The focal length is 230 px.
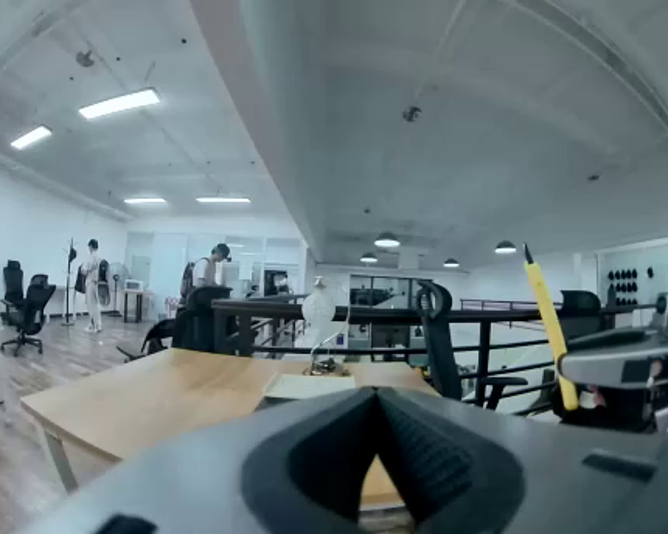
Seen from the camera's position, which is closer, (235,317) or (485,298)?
(235,317)

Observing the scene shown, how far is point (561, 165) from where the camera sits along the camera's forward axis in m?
2.698

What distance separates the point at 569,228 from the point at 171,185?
986.7 centimetres

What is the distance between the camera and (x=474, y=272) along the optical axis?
21.047ft

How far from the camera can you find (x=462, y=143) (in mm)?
3004

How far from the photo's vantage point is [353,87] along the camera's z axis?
2.454 m

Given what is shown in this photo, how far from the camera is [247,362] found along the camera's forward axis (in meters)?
1.010

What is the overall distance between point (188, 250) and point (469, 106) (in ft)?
19.715

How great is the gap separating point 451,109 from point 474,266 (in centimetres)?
522.0

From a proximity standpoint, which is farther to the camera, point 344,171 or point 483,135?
point 344,171

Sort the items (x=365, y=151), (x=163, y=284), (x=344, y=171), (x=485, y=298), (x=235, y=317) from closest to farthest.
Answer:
(x=235, y=317) → (x=365, y=151) → (x=344, y=171) → (x=163, y=284) → (x=485, y=298)

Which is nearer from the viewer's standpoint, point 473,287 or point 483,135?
point 483,135

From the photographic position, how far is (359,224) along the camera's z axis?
5985 millimetres

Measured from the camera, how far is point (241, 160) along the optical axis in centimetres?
432.7

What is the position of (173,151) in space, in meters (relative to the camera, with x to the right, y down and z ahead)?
(-3.037, -2.109, 3.820)

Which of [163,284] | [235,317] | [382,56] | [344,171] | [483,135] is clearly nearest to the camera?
[235,317]

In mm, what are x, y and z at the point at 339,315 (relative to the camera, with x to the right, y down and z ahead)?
(24, 246, 1162)

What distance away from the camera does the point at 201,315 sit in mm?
1304

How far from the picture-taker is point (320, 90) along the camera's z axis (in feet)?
8.289

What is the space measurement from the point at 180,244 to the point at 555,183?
808.8 cm

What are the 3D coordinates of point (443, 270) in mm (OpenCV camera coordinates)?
(3451, 115, 6865)

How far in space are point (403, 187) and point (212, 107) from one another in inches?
140.37

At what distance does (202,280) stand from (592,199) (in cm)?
705.7
